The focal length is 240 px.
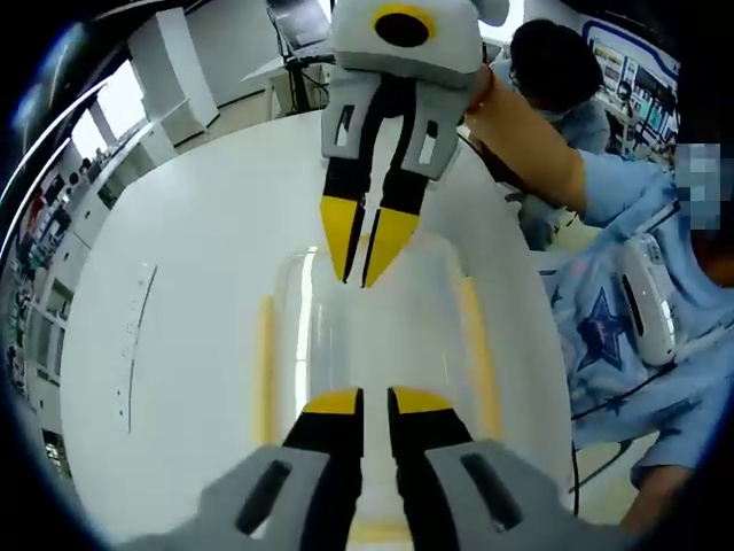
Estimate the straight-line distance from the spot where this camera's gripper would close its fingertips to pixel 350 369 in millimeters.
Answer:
88

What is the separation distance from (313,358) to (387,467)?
121 mm

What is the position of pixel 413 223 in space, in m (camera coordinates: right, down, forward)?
(0.021, -0.027, 0.125)

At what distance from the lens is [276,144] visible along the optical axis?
426mm

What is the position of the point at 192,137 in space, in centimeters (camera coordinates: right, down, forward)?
(-293.3, -221.2, 260.4)

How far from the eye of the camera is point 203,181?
1.297ft

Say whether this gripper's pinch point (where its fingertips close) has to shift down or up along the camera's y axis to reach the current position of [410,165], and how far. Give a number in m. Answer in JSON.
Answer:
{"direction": "up", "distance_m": 0.107}

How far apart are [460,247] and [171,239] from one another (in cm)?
46.4

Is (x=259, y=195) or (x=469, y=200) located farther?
(x=259, y=195)

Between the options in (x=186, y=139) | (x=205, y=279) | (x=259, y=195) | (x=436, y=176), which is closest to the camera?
(x=436, y=176)

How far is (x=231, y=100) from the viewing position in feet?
10.009

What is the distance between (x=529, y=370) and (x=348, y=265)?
7.78 inches

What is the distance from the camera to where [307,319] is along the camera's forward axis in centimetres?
22.9

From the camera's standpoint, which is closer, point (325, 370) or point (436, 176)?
point (436, 176)

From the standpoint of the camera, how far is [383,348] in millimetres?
211

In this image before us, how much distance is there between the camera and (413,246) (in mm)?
264

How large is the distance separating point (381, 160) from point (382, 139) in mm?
73

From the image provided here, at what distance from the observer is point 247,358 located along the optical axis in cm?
21.2

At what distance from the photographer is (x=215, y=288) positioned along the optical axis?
25.7 cm

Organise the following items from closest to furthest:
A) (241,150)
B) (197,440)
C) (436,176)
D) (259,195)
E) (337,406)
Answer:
(337,406) < (436,176) < (197,440) < (259,195) < (241,150)

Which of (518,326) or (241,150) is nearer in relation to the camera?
(518,326)

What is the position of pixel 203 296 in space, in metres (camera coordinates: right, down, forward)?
(-0.217, 0.029, 0.253)

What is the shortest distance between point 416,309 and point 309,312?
10.6cm

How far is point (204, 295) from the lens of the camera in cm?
25.3

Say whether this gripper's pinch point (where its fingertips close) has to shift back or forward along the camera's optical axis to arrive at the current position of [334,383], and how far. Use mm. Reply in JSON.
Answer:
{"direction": "forward", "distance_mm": 73}

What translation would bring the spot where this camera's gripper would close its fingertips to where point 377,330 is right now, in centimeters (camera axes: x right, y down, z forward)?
(0.7, 0.1, 9.6)
